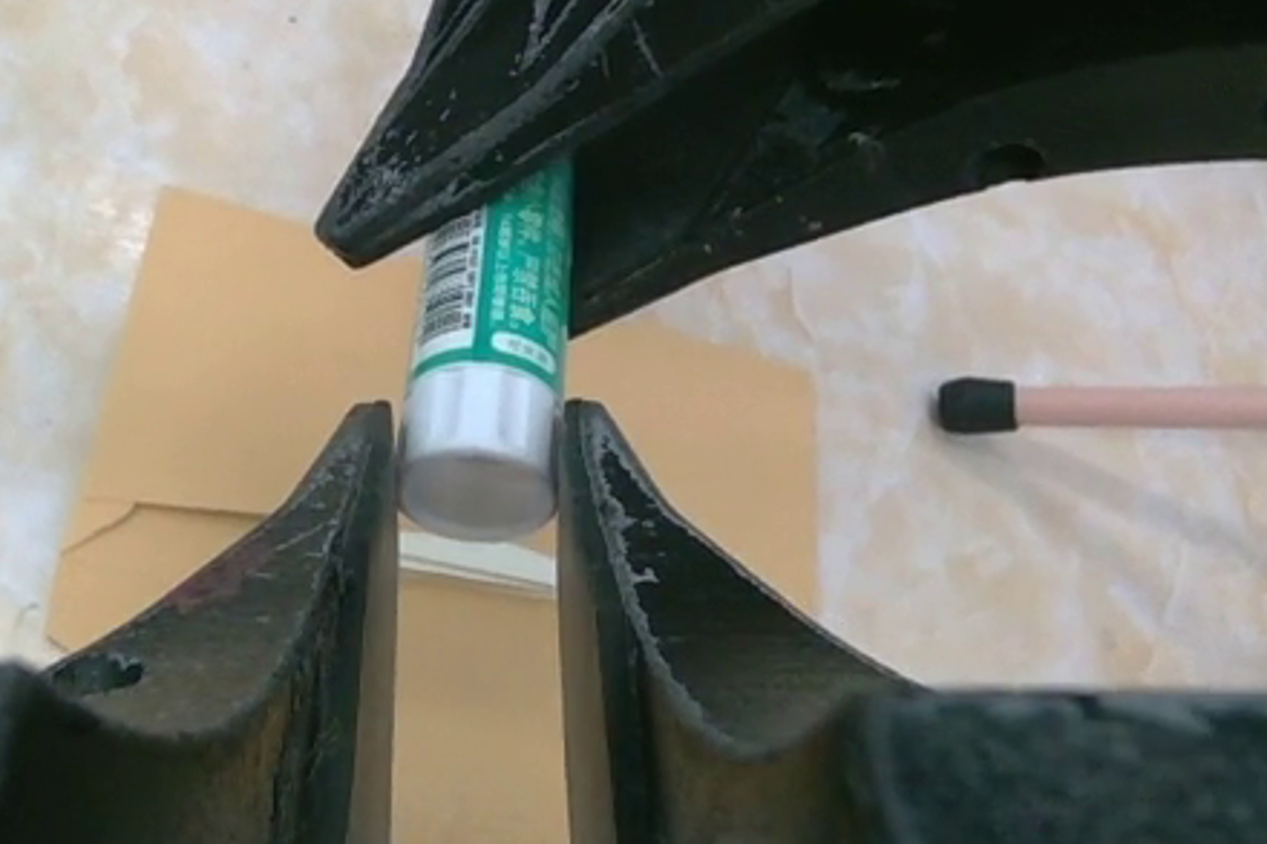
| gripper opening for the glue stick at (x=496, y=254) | 1.8 centimeters. |
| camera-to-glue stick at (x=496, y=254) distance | 15.3 centimeters. |
